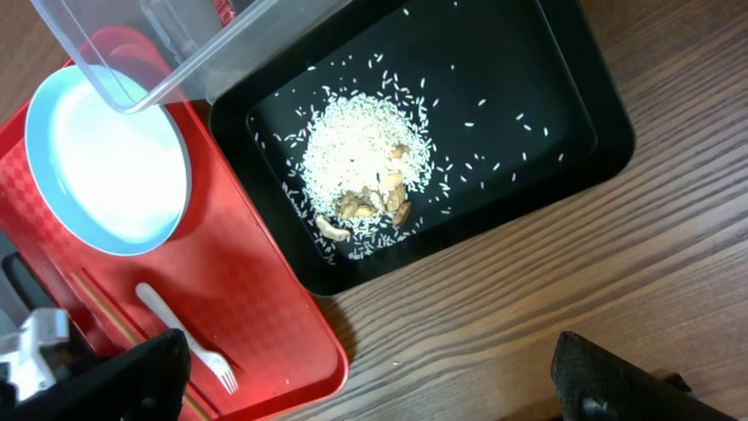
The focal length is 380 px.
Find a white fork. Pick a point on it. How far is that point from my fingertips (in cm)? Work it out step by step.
Where the fingertips would meet: at (369, 348), depth ≈ 9.5 cm
White fork: at (214, 360), depth ≈ 42.0 cm
Forward = object depth - fingertip depth = 42.0 - 9.5 = 32.5 cm
Right of the fingertips ≈ -17.3 cm
Down from the fingertips ≈ 13.4 cm
Straight-line distance = √(forward² + right² + down²) = √(32.5² + (-17.3)² + 13.4²) = 39.2 cm
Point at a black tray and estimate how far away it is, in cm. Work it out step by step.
Location: (518, 46)
Opposite edges: (247, 189), (593, 42)
Size in pixels = √((593 - 247)² + (189 - 42)²) = 376 px
Real size ≈ 27.7 cm
Distance = focal length × real size / size in pixels = 380 × 27.7 / 376 = 28.0 cm
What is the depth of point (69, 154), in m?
0.388
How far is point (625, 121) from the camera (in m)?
0.240
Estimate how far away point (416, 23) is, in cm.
28.3
